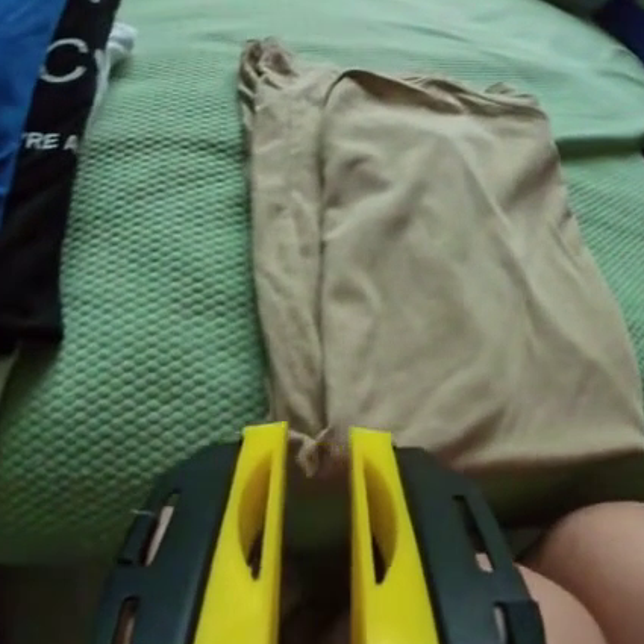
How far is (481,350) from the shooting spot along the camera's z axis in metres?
0.263

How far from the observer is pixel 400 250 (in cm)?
28.6

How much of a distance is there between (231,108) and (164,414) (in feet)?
0.824

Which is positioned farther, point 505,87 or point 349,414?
point 505,87

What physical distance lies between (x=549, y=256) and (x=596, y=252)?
0.082 meters

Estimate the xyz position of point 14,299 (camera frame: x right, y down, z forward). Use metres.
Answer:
(-0.157, -0.022, 0.191)

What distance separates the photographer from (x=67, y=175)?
22.9 centimetres

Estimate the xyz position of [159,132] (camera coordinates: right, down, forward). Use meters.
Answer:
(-0.117, -0.147, 0.302)

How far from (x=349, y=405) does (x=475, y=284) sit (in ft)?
0.419

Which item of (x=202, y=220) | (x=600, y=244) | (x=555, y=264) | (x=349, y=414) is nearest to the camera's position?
(x=349, y=414)

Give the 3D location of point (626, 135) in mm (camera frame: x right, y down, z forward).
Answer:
(409, -291, 497)

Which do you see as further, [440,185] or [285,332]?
[440,185]

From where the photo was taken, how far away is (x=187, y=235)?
26.8 centimetres

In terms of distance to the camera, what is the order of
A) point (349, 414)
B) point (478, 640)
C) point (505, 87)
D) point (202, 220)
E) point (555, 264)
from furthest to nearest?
point (505, 87) → point (555, 264) → point (202, 220) → point (349, 414) → point (478, 640)

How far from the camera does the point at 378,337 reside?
9.99 inches

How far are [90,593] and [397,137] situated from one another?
672 mm

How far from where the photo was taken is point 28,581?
458mm

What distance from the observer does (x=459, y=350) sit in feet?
0.854

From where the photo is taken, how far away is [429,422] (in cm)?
23.9

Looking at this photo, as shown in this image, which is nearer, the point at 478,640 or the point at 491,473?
the point at 478,640

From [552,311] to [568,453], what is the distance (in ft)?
0.340

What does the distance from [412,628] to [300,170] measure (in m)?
0.291

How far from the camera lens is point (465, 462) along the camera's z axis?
23.9cm
